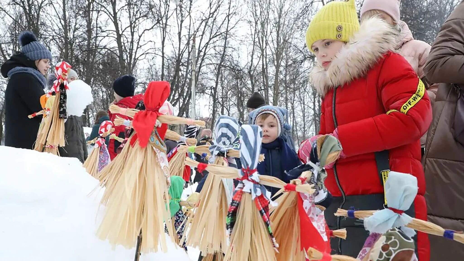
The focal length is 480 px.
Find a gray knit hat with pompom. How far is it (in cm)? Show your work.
Pixel: (33, 47)
Edge pixels: (19, 34), (50, 60)
Size in the image = √((50 - 19)² + (60 - 34)²) = 40 px
True size ≈ 27.3 cm
Distance = focal length · true size / size in the image = 480 · 27.3 / 40 = 327.6 cm
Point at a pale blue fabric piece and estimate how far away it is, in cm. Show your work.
Pixel: (397, 201)
Edge pixels: (382, 233), (409, 174)
Size in the image = √((409 - 382)² + (233 - 174)²) = 65 px
True size ≈ 15.2 cm
Distance = focal length · true size / size in the image = 480 · 15.2 / 65 = 112.2 cm
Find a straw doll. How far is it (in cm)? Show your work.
Pixel: (143, 179)
Edge pixels: (131, 247), (157, 82)
Size in the image = √((157 - 131)² + (247 - 82)²) = 167 px
True size ≈ 51.0 cm
Distance = focal length · true size / size in the image = 480 · 51.0 / 167 = 146.6 cm
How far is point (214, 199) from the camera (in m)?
1.353
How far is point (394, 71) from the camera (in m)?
1.559
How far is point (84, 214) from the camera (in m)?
1.836
